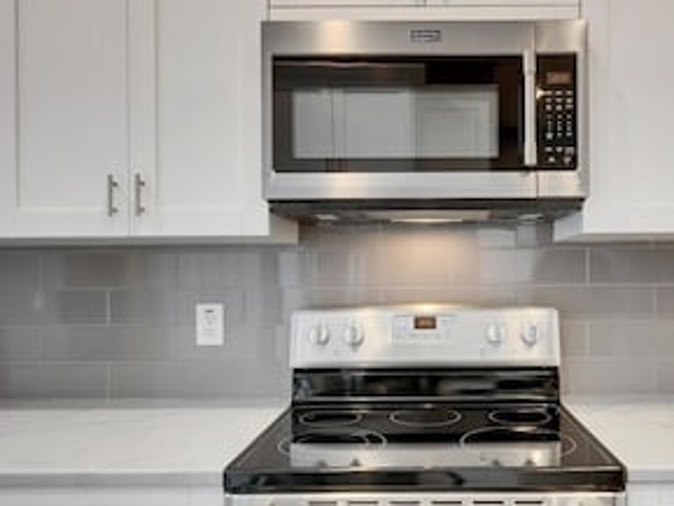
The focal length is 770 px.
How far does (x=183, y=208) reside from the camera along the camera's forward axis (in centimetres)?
183

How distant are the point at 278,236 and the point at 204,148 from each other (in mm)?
271

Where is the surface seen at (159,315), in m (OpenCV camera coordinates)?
(-0.48, 0.17, 2.18)

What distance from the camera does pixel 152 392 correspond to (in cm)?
218

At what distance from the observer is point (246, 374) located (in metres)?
2.16

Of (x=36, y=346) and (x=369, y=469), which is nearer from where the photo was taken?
(x=369, y=469)

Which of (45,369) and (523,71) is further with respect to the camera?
(45,369)

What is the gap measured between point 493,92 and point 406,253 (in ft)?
1.80

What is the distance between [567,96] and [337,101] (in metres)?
0.52

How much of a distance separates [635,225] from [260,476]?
99 centimetres

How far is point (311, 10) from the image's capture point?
70.5 inches

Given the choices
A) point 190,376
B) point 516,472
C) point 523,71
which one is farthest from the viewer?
point 190,376

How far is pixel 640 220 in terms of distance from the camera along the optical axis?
5.60 ft

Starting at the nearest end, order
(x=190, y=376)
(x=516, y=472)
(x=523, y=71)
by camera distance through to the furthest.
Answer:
(x=516, y=472) < (x=523, y=71) < (x=190, y=376)

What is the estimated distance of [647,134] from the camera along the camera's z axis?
5.60ft

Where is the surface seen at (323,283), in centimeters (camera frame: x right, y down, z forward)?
(-3, 8, 212)

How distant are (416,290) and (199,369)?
633 mm

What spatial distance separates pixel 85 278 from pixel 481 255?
3.56ft

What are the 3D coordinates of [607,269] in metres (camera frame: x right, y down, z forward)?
(0.74, 0.04, 2.04)

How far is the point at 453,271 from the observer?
208 centimetres

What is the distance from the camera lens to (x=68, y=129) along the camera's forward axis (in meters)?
1.86

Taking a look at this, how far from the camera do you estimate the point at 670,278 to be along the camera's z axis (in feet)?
6.62

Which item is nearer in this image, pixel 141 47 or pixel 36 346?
pixel 141 47
